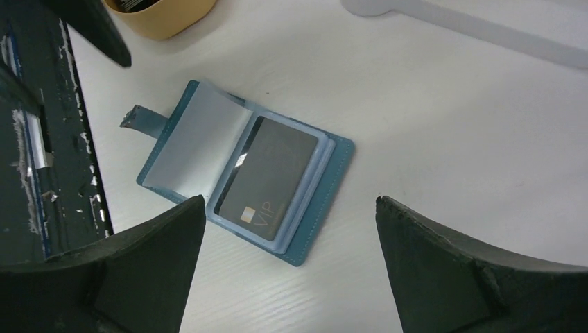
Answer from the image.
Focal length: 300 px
In inches, what are the coordinates of the black VIP credit card in a camera-aligned frame (x right, y down, z forward) whose origin is the gripper's fingertip point?
Answer:
(-0.4, -1.2, 3.3)
